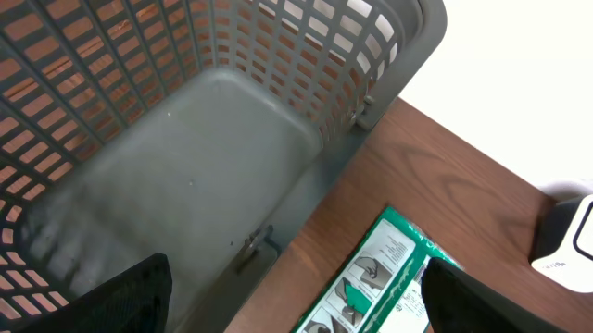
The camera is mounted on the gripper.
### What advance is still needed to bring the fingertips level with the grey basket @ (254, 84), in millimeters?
434 millimeters.

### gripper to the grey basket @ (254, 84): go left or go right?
The grey basket @ (254, 84)? left.

